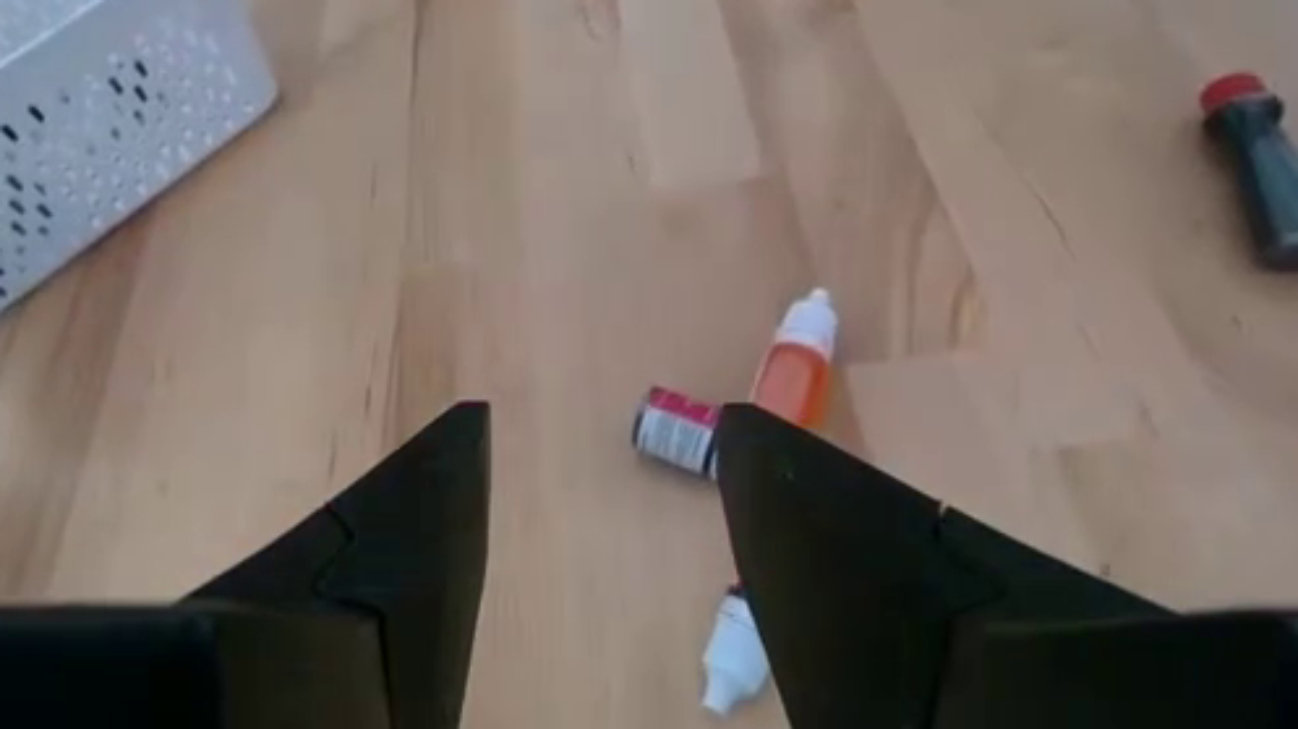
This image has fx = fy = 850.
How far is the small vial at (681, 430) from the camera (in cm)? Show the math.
True size ≈ 1.9 cm
Opposite edges: (669, 464), (692, 400)
Size in the image = √((692 − 669)² + (464 − 400)²) = 68 px
Distance = focal length × true size ÷ size in the image = 850 × 1.9 ÷ 68 = 23.8 cm
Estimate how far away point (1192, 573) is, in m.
0.203
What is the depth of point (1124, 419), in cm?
22.6
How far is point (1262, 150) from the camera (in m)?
0.245
